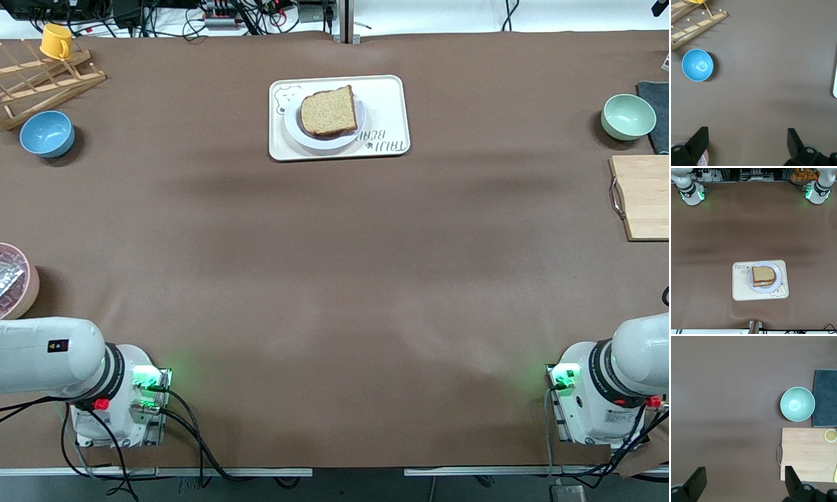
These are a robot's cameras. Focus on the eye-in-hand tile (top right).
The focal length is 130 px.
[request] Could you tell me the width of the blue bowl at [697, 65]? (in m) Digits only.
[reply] 0.133
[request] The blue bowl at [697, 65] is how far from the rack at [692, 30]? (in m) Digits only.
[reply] 0.146
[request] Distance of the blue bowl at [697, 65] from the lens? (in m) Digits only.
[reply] 0.598
